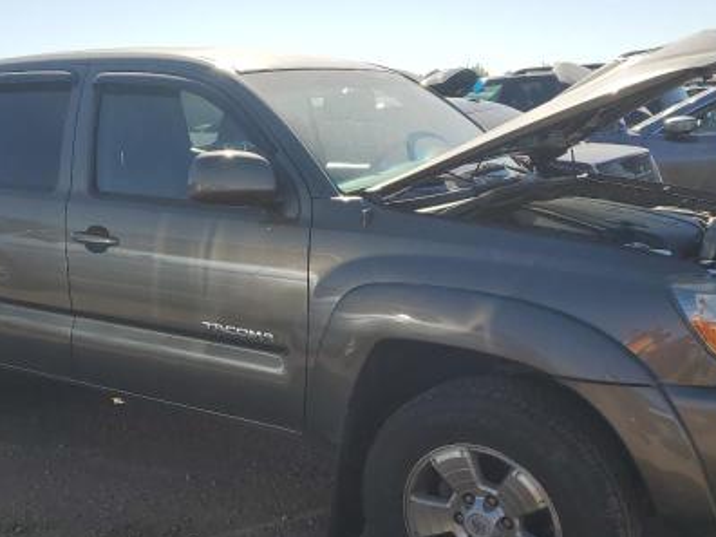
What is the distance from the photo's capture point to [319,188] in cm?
315

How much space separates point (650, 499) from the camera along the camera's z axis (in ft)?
9.28

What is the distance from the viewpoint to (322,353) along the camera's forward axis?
3095mm

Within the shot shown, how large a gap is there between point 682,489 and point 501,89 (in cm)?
1143

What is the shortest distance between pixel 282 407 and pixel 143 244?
0.83 m

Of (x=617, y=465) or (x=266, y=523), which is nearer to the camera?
(x=617, y=465)

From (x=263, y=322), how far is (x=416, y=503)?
0.82 m

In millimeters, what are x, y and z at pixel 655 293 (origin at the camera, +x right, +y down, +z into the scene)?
(815, 72, 2605)

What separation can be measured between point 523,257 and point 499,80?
38.1 ft

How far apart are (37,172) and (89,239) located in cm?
49

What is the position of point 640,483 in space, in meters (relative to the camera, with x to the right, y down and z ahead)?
(0.84, 0.64, 2.78)

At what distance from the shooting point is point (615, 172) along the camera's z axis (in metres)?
6.67

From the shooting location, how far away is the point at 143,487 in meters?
3.94

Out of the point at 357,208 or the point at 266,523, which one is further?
the point at 266,523

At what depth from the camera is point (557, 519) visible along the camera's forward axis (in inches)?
105

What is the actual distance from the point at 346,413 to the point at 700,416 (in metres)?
1.09

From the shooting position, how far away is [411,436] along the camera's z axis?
2880 mm

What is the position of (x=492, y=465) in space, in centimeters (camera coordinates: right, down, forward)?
(41, 61, 284)

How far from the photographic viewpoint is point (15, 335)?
3.89 m

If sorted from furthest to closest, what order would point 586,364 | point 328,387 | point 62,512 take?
point 62,512
point 328,387
point 586,364

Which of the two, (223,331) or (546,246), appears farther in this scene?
(223,331)

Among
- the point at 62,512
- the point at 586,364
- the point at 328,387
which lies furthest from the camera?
the point at 62,512

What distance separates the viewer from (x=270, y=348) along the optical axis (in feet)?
10.6
